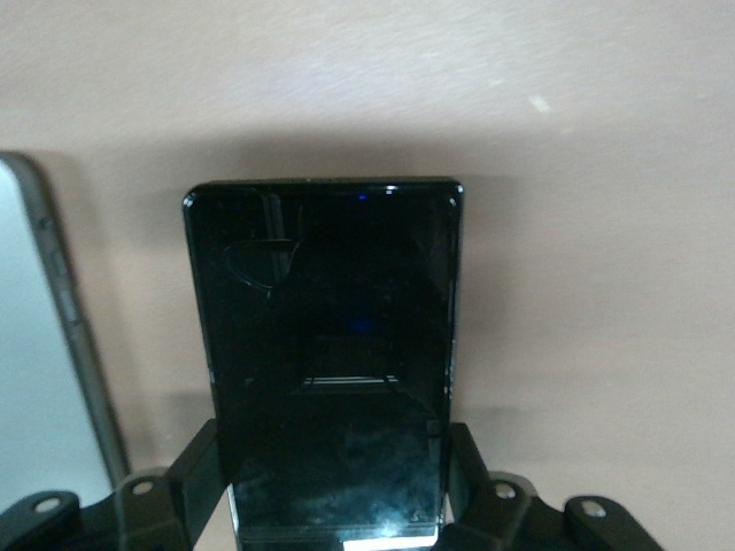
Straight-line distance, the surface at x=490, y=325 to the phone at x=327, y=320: 5.2 cm.
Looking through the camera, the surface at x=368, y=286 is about 11.6 cm away.
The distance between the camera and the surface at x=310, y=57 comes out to 11.5 cm.
